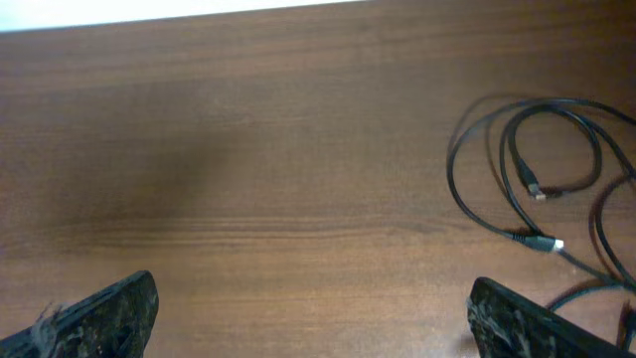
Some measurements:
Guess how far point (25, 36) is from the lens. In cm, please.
The estimated depth of point (25, 36) from the camera is 58.7 centimetres.
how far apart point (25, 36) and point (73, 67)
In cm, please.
The distance separating point (25, 36) and point (73, 67) is roughly 13.8 centimetres.
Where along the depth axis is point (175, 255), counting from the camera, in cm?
Measured from the camera, point (175, 255) is 40.8 centimetres away.
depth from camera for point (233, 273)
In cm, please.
The camera is separated from point (233, 273) by 39.5 centimetres.
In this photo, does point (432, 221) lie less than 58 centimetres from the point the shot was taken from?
yep
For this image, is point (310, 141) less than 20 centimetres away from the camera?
nope
